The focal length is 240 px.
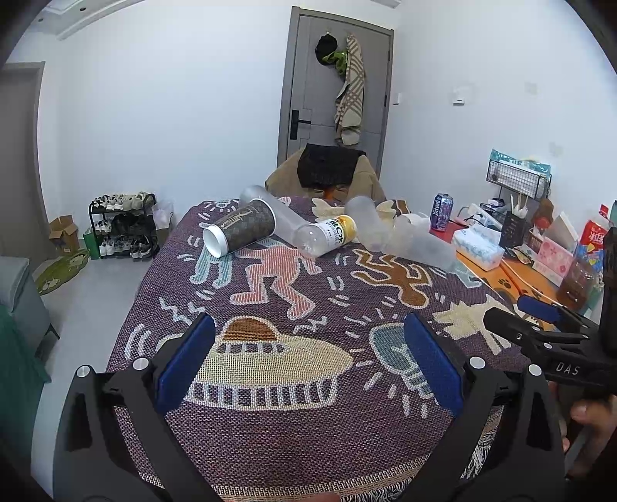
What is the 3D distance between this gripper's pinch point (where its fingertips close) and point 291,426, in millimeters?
145

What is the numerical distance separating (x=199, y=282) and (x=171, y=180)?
1687mm

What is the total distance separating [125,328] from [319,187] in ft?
3.507

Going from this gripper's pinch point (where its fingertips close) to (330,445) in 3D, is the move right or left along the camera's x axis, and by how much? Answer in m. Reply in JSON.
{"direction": "right", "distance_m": 0.020}

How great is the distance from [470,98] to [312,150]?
37.96 inches

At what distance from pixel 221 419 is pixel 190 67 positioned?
2.038 metres

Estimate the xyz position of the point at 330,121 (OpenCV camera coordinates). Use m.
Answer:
(0.173, -1.008, 1.698)

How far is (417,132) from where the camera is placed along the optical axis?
1.407 metres

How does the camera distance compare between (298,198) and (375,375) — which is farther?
(298,198)

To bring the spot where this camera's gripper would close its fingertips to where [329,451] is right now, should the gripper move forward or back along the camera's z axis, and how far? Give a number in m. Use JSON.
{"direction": "forward", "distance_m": 0.026}

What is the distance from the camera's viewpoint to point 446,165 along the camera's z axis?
46.74 inches

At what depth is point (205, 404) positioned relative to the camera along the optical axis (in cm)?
18.4

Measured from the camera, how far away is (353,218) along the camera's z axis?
1.850 ft

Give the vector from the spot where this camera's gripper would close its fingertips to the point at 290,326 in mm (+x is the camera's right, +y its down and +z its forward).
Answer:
(-23, 69, 168)

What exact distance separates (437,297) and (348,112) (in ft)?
5.270

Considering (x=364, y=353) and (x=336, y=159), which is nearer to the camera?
(x=364, y=353)

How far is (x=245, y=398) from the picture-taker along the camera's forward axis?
0.201 metres

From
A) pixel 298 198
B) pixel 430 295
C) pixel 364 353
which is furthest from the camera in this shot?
pixel 298 198

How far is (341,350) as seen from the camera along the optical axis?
271mm

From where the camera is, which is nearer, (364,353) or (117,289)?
(364,353)

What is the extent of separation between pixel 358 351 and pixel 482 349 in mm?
201

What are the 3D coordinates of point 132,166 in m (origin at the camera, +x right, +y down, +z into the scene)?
(-1.453, -0.670, 1.470)

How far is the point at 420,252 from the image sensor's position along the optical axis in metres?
0.469

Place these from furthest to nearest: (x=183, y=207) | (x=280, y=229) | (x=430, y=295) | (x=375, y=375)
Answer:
(x=183, y=207), (x=280, y=229), (x=430, y=295), (x=375, y=375)

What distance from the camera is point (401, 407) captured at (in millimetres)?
198

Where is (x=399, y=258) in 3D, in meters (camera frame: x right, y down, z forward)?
(0.197, 0.024, 0.490)

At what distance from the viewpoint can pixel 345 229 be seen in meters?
0.481
